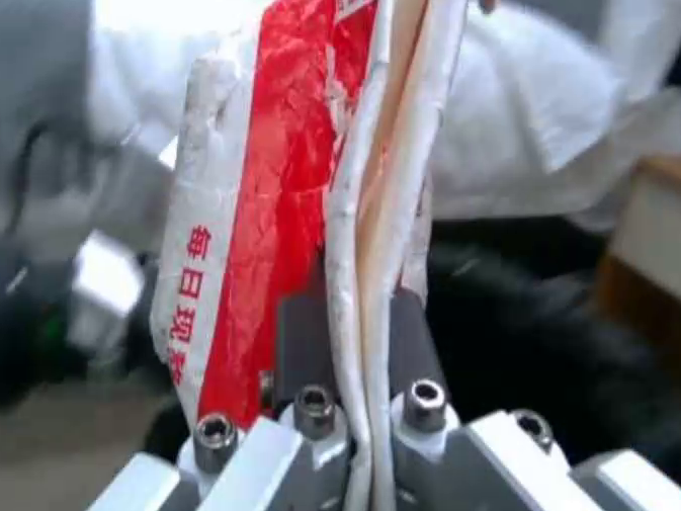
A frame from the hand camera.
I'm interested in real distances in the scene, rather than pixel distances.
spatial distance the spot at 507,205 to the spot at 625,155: 342 millimetres.
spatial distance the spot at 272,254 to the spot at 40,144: 582 millimetres.
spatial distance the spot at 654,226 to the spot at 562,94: 334 millimetres.
